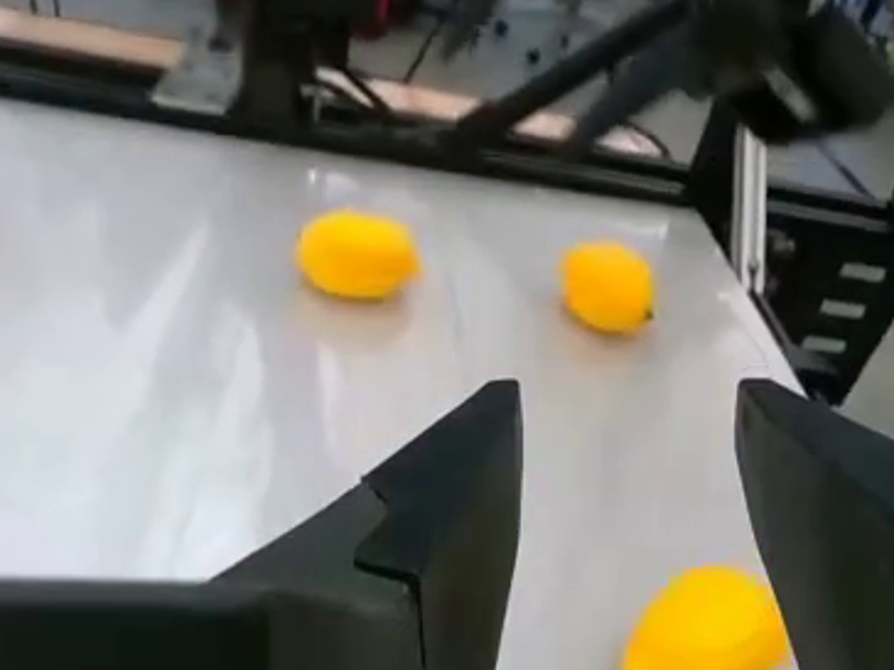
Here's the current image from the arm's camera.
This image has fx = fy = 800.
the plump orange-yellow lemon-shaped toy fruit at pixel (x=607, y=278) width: 5.6 cm
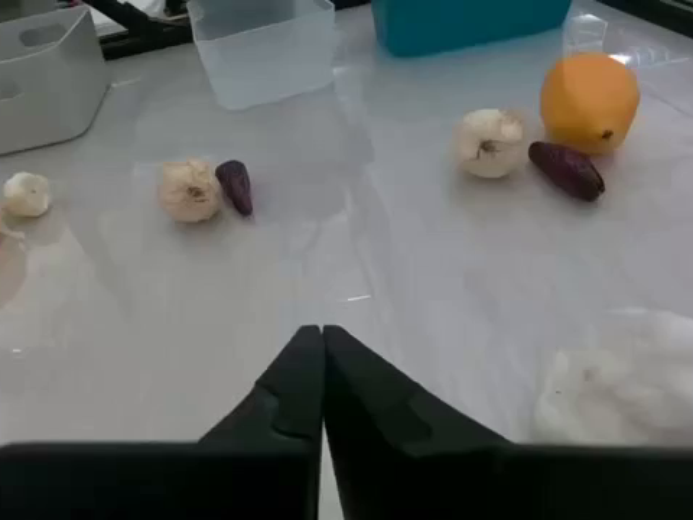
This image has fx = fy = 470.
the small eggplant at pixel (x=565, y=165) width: 2.2 cm
